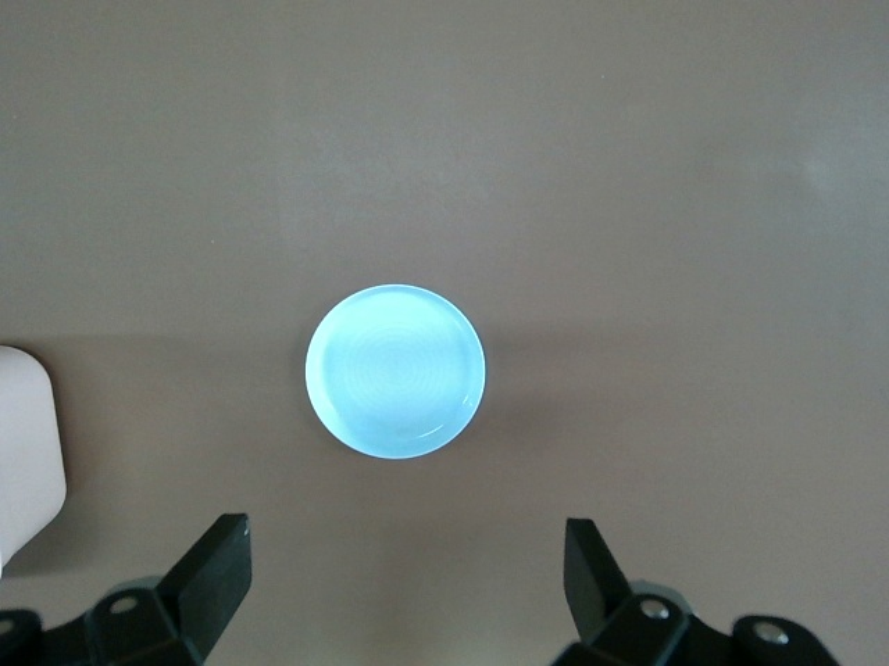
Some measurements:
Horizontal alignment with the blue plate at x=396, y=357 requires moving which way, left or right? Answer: Left.
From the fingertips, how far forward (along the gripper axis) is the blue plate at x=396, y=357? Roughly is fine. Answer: It's 0.41 metres.
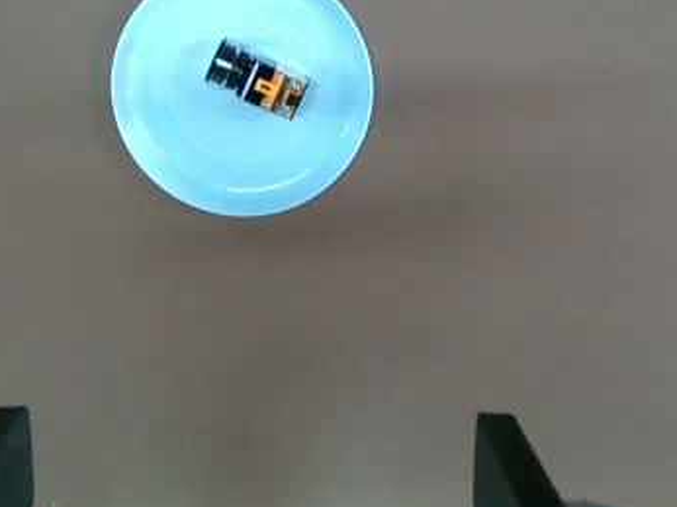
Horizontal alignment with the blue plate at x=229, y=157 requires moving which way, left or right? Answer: Left.
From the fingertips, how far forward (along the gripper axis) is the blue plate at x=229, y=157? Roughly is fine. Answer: It's 0.41 metres.
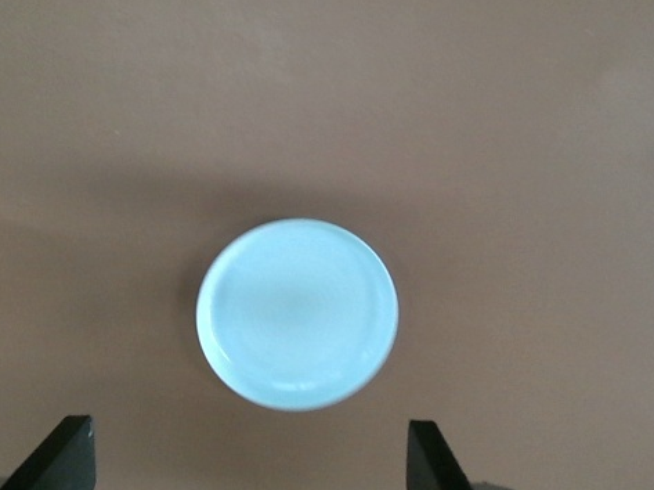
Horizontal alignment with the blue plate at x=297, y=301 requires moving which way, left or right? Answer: Right.
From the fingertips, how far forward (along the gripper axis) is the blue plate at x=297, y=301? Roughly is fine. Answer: It's 0.34 metres.
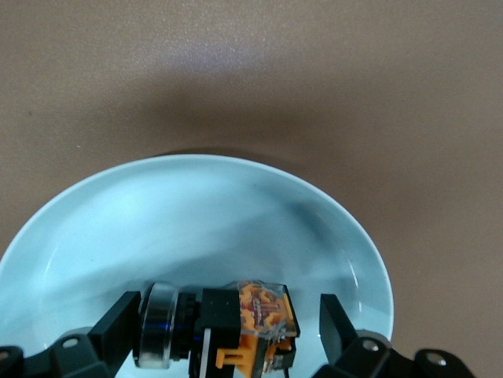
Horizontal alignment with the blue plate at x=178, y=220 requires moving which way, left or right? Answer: Left.
